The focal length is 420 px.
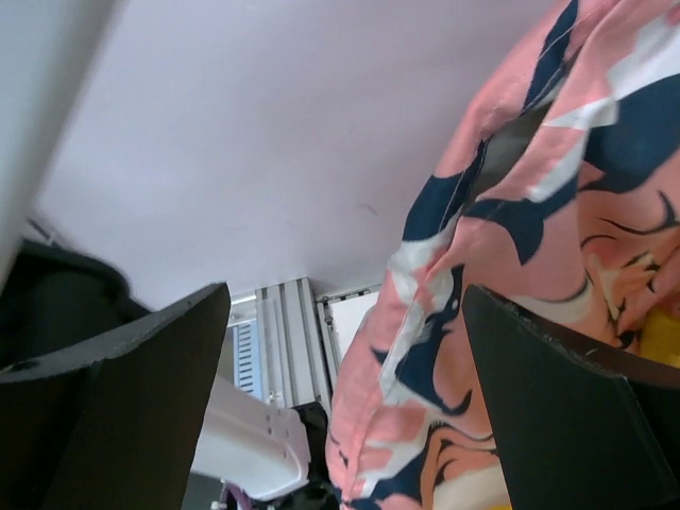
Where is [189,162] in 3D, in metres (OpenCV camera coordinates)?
(-0.173, -0.076, 0.468)

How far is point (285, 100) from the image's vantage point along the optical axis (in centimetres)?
44.1

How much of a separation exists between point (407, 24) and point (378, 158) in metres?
0.157

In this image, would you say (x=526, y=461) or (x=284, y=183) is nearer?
(x=526, y=461)

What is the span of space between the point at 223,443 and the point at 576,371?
25.2cm

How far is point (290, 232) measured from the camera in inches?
22.84

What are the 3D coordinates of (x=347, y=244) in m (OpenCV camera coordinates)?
(0.008, 0.021, 0.623)

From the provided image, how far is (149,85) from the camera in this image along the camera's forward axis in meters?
0.400

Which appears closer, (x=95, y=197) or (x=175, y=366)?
(x=175, y=366)

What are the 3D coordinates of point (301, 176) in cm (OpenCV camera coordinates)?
(-5.2, -6.6, 51.6)

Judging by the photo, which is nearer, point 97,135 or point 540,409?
point 540,409

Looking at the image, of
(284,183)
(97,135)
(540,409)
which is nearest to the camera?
(540,409)

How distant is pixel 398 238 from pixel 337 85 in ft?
0.890

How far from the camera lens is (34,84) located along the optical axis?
0.312 feet

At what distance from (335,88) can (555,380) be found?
1.329 feet

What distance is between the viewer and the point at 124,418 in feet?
0.254

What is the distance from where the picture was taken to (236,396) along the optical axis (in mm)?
303

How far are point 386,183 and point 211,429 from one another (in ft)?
1.253

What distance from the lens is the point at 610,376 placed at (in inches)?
2.75

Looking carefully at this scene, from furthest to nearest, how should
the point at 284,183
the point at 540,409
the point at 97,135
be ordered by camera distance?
the point at 284,183, the point at 97,135, the point at 540,409

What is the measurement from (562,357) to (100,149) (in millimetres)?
477

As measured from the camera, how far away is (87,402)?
0.066 meters

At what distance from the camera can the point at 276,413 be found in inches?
13.37
